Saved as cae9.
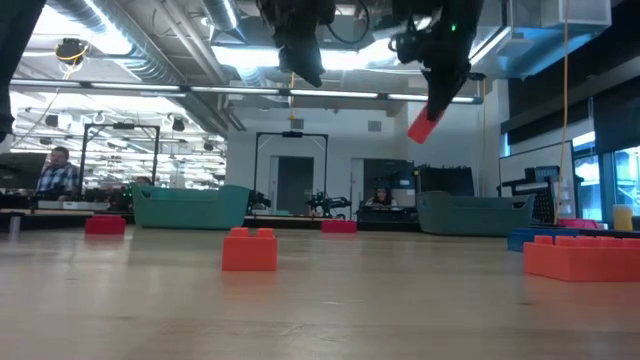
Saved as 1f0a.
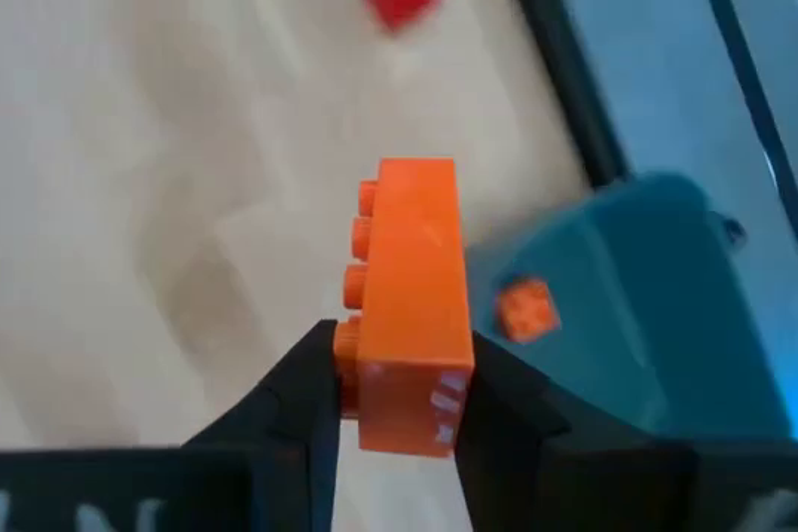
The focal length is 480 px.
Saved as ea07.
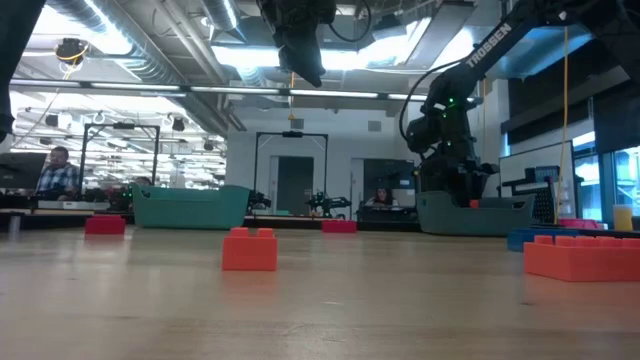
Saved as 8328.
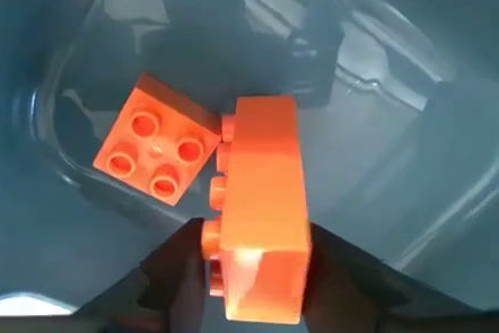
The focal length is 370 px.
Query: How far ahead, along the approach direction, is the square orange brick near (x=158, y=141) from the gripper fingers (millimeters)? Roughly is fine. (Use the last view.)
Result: 19 millimetres
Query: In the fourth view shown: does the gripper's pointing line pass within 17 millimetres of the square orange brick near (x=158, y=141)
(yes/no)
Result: no
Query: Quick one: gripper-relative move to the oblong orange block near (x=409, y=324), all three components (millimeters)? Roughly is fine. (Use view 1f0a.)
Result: 1 millimetre to the right / 18 millimetres up / 24 millimetres back
